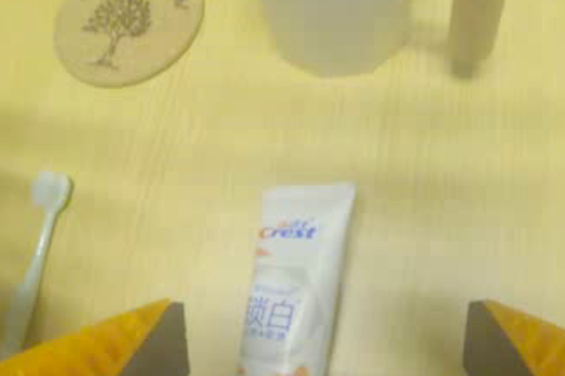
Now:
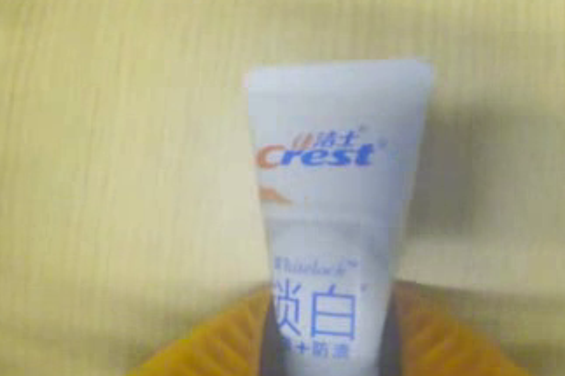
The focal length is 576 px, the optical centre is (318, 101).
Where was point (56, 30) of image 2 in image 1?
[181, 159]
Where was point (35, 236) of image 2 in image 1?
[156, 293]
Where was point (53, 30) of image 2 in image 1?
[178, 159]
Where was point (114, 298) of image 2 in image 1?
[209, 336]
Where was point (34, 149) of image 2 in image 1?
[160, 236]
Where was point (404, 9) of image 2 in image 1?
[410, 157]
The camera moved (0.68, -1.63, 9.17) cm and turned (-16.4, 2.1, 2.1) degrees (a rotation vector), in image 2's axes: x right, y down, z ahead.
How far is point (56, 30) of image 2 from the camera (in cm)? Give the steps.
Same point in image 1: (181, 159)
Lens distortion: too large to triangulate
Estimated depth ≈ 16.0 cm
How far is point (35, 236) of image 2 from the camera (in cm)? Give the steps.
Same point in image 1: (156, 293)
Lens distortion: too large to triangulate
Estimated depth ≈ 14.9 cm
